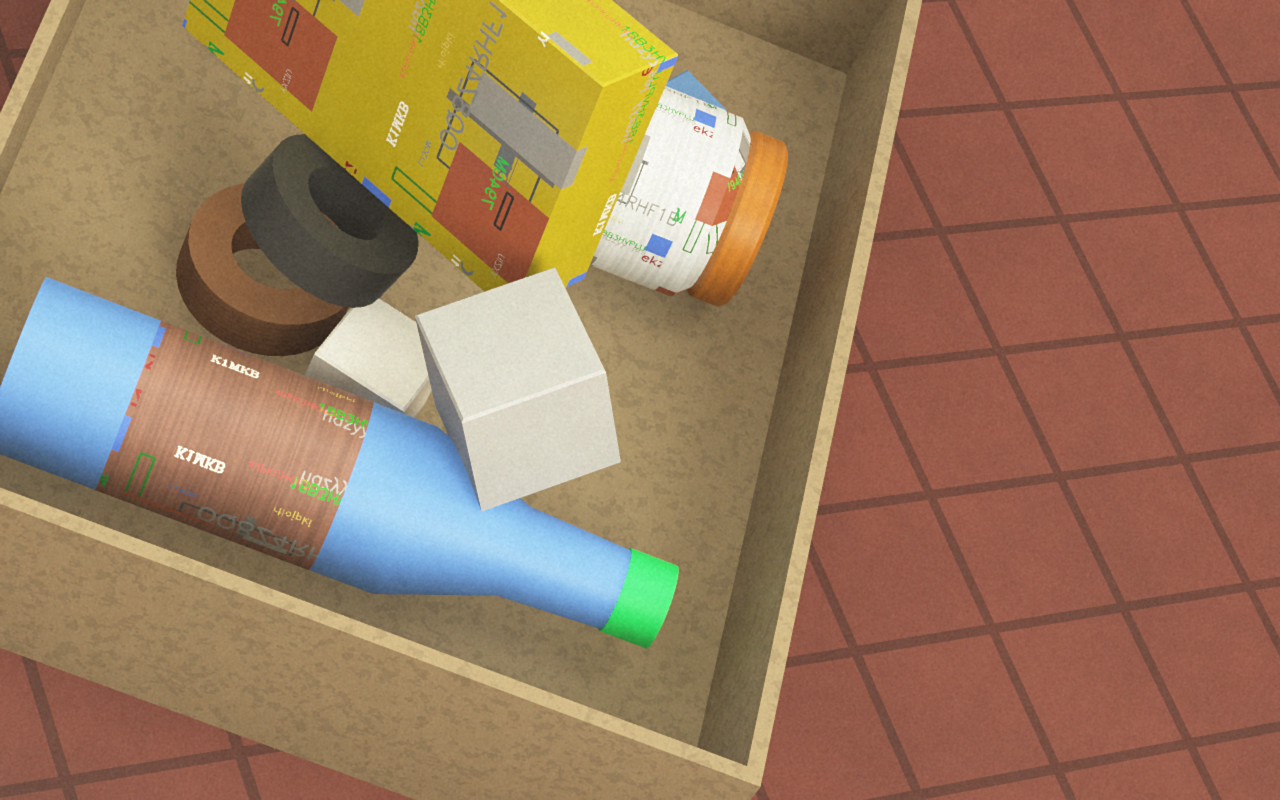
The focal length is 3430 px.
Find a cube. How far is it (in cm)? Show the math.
Location: (519, 388)
Edges: (485, 291), (554, 485)
Span in pixels = sqrt((554 - 485)^2 + (485 - 291)^2) = 206 px
Physical span ≈ 6.8 cm
Depth = focal length * physical span / span in pixels = 3430 * 6.8 / 206 = 113.2 cm
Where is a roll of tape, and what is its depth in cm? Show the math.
Location: (311, 240)
Edges: (255, 170), (389, 287)
Span in pixels = sqrt((389 - 255)^2 + (287 - 170)^2) = 178 px
Physical span ≈ 6.0 cm
Depth = focal length * physical span / span in pixels = 3430 * 6.0 / 178 = 115.6 cm
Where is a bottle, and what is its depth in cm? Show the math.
Location: (295, 469)
Edges: (11, 361), (667, 610)
Span in pixels = sqrt((667 - 11)^2 + (610 - 361)^2) = 702 px
Physical span ≈ 23.1 cm
Depth = focal length * physical span / span in pixels = 3430 * 23.1 / 702 = 112.9 cm
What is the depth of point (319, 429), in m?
1.12
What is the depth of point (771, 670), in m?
1.11
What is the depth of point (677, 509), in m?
1.23
